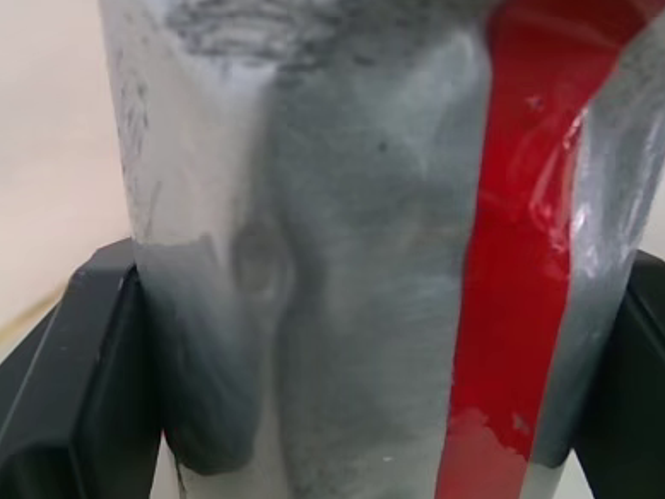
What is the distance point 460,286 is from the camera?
6.2 cm

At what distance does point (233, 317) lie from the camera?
0.063 meters

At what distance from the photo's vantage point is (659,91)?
0.208ft

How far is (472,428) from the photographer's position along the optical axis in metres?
0.070

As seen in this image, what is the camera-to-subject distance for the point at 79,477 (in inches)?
2.41

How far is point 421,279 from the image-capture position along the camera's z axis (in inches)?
2.41

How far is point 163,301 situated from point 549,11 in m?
0.047

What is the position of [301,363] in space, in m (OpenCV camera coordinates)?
(-0.003, 0.011, 0.064)

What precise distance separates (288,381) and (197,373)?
0.035 ft

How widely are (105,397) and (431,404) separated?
0.032m

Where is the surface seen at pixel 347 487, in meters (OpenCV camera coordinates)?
(0.002, 0.025, 0.073)

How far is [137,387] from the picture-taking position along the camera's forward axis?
0.241 ft

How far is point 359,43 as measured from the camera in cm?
6.0

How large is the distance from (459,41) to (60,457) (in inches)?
2.05

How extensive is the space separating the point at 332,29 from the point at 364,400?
0.115 feet

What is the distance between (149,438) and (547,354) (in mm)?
45

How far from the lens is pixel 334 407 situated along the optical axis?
6.7 cm

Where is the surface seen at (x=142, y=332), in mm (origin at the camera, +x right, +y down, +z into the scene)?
(-21, 9, 74)
